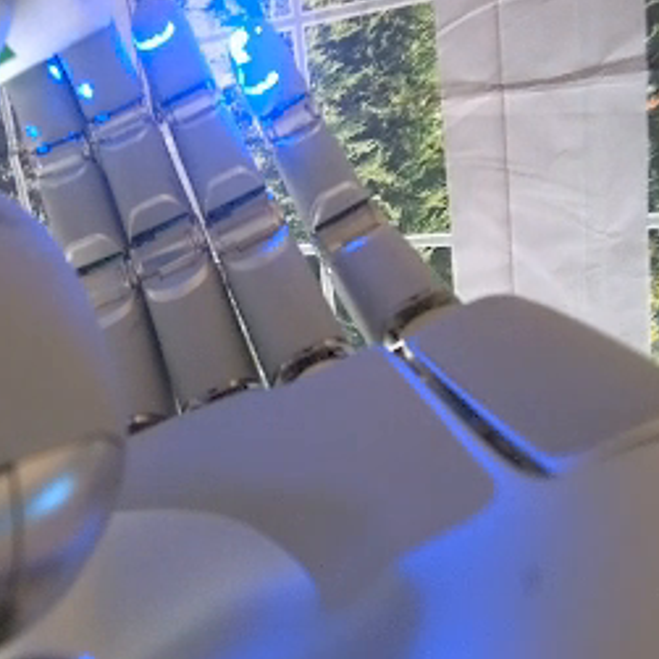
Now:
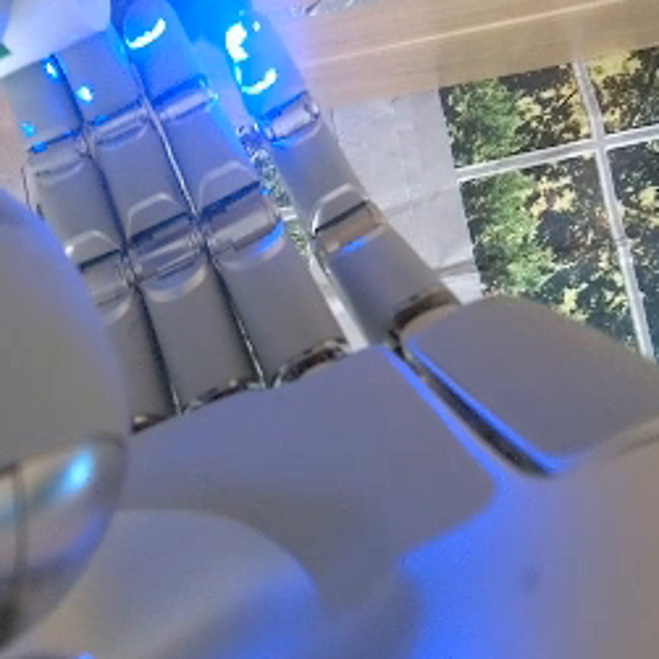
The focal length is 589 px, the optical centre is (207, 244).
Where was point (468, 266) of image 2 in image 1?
[637, 63]
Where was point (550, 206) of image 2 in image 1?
out of view
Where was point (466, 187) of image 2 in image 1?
out of view
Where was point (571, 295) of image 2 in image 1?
out of view
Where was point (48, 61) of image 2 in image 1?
moved
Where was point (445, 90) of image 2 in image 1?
out of view
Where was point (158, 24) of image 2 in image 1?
moved
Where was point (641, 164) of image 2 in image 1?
out of view
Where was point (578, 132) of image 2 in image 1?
out of view
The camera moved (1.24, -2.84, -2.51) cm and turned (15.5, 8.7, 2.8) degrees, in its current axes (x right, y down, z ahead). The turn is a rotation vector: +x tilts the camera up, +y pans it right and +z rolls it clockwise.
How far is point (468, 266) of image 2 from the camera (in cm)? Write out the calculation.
Match in image 1: (637, 63)
Lens distortion: small, but non-square pixels can throw off triangulation
Estimated depth: about 54.3 cm
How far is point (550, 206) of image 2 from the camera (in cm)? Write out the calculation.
Match in image 1: out of view, so can't triangulate
Estimated depth: about 53.4 cm
